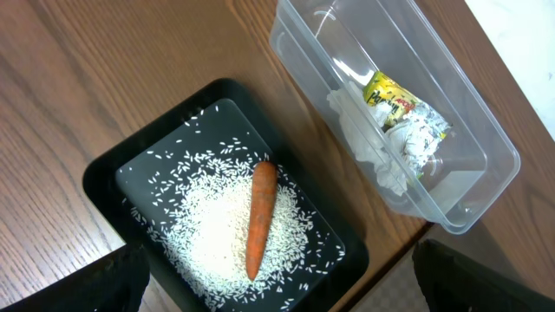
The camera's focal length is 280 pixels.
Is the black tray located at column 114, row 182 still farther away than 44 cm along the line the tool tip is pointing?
Nope.
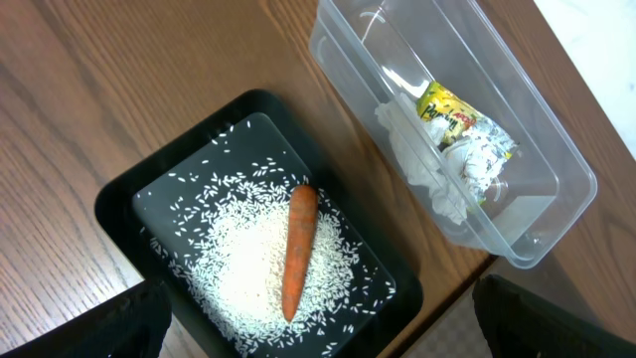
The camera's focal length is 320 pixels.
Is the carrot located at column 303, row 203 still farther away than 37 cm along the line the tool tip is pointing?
Nope.
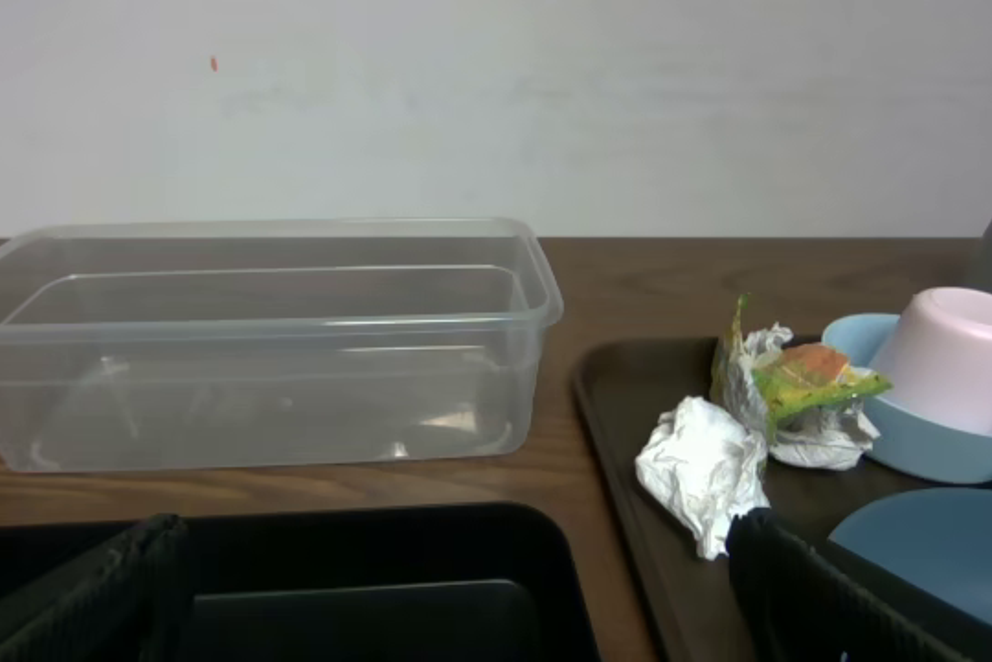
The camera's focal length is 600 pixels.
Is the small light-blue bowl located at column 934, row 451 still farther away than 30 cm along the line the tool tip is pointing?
Nope.
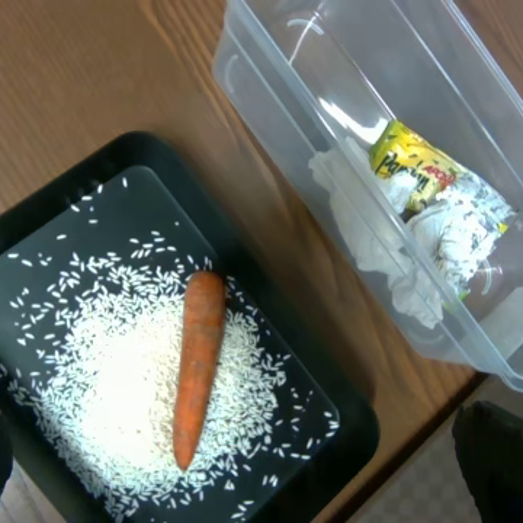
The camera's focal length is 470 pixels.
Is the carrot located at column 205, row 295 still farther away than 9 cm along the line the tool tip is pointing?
Yep.
